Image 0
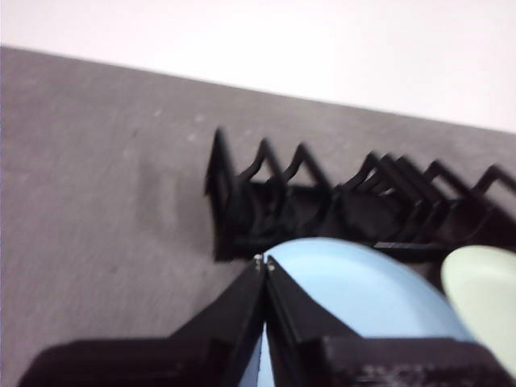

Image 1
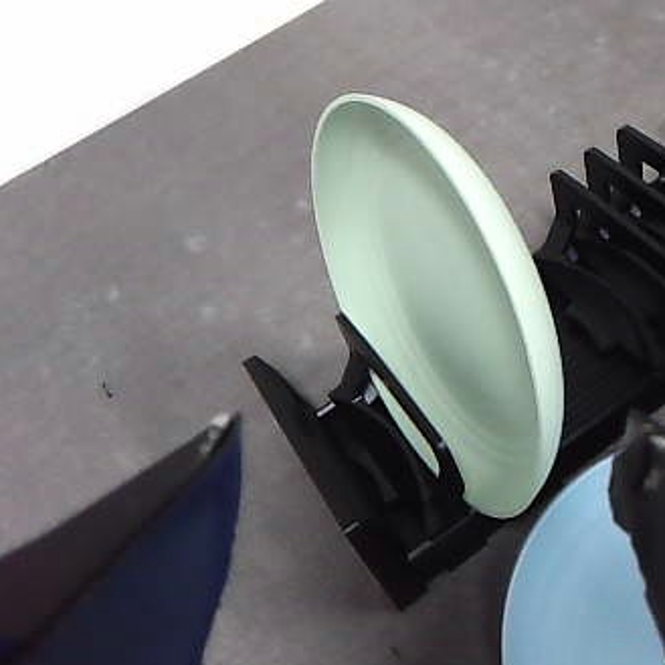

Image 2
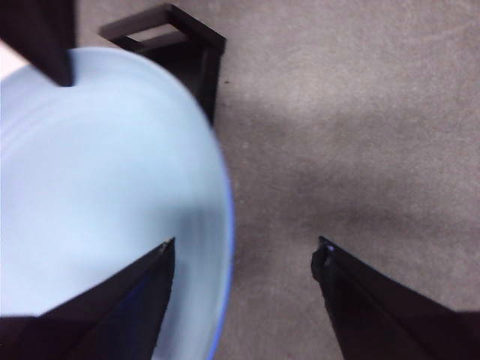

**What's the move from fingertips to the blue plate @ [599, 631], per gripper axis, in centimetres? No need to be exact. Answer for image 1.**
7cm right, 23cm down, 21cm forward

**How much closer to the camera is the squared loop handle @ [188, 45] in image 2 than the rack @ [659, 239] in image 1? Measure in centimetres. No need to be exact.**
9cm

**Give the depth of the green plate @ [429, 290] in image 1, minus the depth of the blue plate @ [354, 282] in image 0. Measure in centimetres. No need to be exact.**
9cm

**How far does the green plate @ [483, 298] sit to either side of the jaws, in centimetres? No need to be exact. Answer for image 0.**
23cm right

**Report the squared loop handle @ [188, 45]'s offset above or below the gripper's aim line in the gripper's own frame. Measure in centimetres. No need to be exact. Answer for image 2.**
8cm up

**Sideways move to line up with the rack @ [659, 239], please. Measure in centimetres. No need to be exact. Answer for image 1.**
11cm right

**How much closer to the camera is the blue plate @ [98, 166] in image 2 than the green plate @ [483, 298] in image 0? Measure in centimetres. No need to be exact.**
21cm

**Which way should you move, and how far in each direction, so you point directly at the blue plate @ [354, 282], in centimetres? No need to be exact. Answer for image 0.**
9cm right, 14cm down

